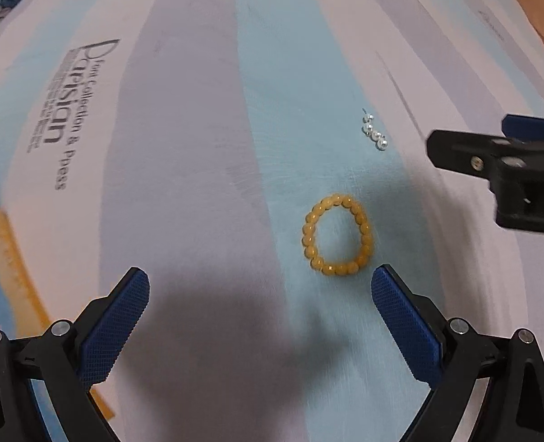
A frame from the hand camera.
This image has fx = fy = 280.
> What depth would a depth sensor at the camera report for the striped sheet at pixel (181, 89) (mm)?
Around 268 mm
> Give me the range from the camera to the point at (481, 140). (Unit: mm)
Around 91 mm
> The point at (379, 211) is less than 100 mm from camera, true? Answer yes or no.
No
